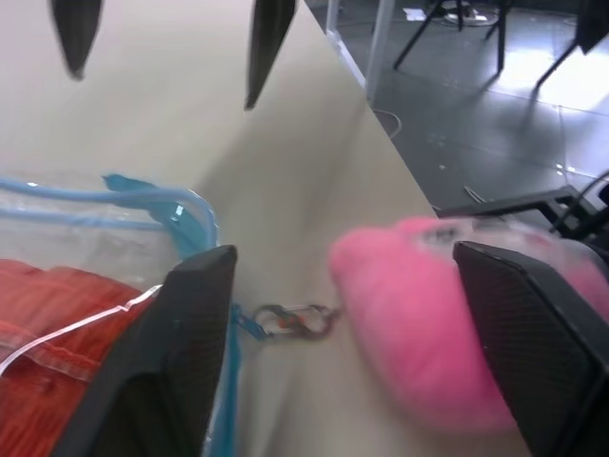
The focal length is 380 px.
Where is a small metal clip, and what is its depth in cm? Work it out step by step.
Location: (311, 321)
Endpoints: (256, 322), (334, 322)
Span in pixels = 334 - 256 = 78 px
Real span ≈ 3.0 cm
Depth = focal length · real span / span in pixels = 380 · 3.0 / 78 = 14.6 cm
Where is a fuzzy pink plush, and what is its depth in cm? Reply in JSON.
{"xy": [394, 273], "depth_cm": 11.1}
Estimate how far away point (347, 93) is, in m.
0.27
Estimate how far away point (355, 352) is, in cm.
13.7
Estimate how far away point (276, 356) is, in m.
0.14
